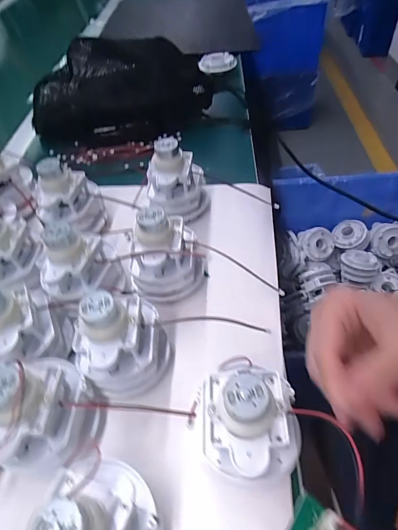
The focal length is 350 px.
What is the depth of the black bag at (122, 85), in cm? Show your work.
Edges: (33, 92), (213, 92)
True size: about 26.6 cm
Size in the image = 213 - 33 = 180 px
Distance = focal length * true size / size in the image = 350 * 26.6 / 180 = 51.7 cm
